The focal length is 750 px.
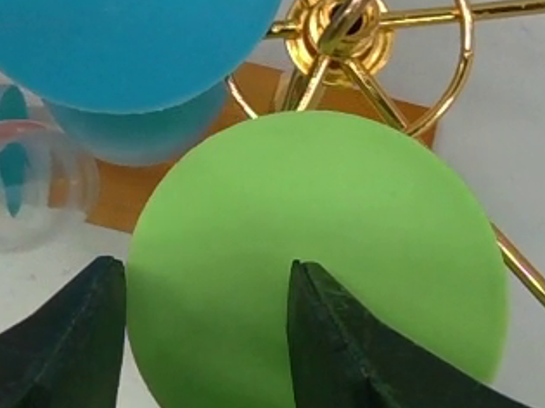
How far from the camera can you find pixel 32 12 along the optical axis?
0.503 ft

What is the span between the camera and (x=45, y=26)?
15.4cm

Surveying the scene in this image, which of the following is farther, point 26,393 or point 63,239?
point 63,239

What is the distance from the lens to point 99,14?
15.6 centimetres

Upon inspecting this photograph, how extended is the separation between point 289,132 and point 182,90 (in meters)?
0.025

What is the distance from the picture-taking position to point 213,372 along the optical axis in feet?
0.488

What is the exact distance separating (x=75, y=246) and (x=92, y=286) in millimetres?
366

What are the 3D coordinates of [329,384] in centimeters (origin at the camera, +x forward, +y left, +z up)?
(9.4, -0.7, -2.2)

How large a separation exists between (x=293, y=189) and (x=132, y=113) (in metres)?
0.039

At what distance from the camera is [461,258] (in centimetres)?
15.1

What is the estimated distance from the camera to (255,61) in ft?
1.567

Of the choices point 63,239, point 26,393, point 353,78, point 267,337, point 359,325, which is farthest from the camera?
point 63,239

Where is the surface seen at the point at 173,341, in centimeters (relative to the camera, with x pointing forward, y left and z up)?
(14.9, 2.0, -2.7)

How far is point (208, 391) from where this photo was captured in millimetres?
149

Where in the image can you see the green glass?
(324,210)

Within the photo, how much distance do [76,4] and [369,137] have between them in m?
0.067

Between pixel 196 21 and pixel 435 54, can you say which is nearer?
pixel 196 21

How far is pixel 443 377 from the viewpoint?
88mm
